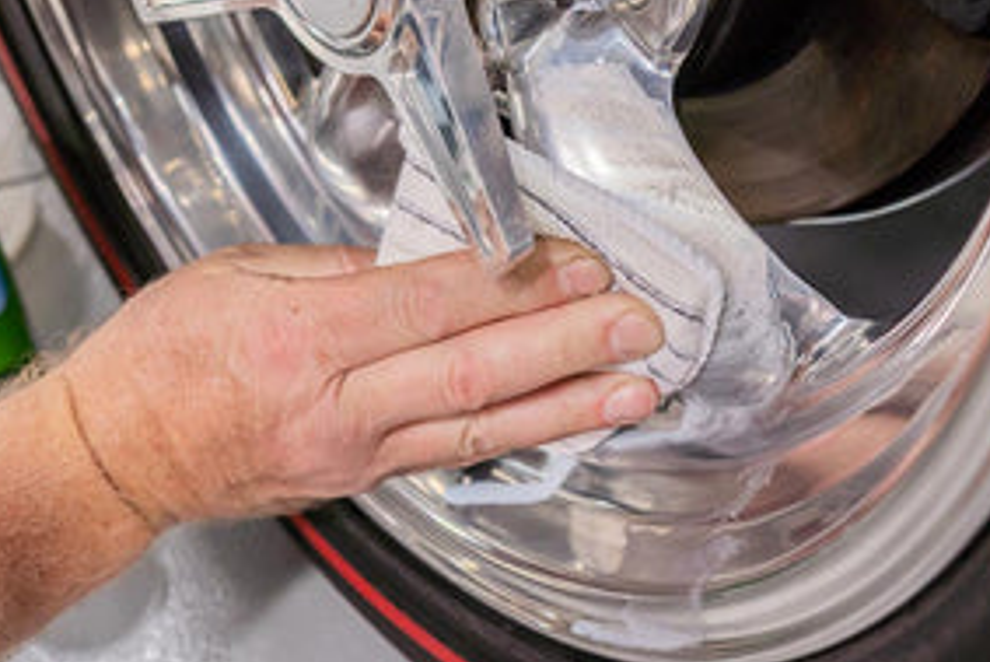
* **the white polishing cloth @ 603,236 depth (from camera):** 645 millimeters
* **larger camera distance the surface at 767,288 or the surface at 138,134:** The surface at 138,134
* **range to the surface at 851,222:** 697 millimeters
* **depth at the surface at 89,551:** 720 millimeters
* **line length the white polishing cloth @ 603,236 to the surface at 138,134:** 287 millimeters
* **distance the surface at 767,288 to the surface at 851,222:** 64 millimeters
